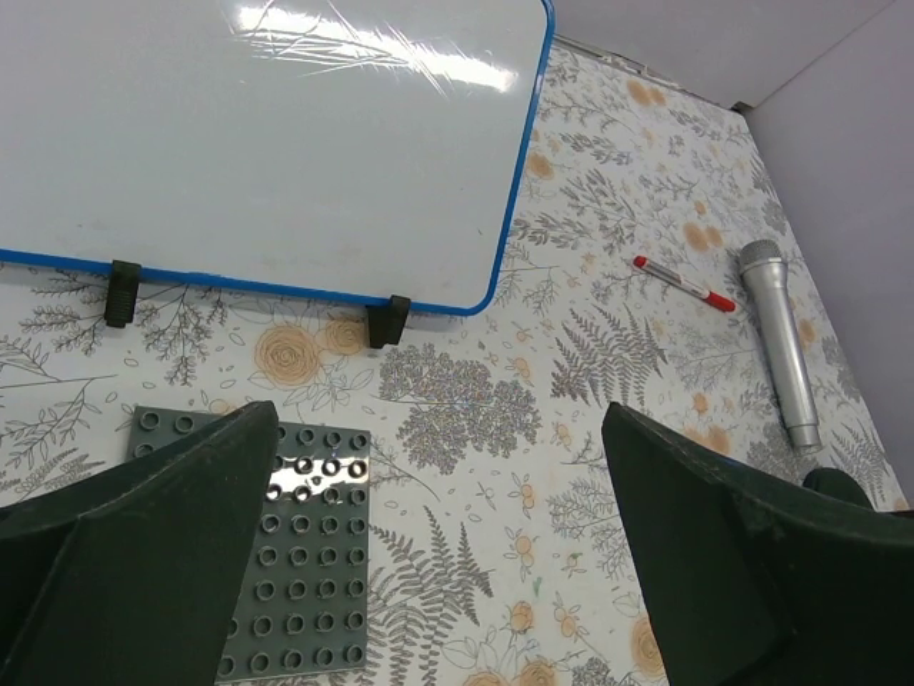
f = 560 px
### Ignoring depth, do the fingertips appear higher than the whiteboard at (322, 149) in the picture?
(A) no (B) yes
A

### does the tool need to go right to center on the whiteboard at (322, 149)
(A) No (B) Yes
A

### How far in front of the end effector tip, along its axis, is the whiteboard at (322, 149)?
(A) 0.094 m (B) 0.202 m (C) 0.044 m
B

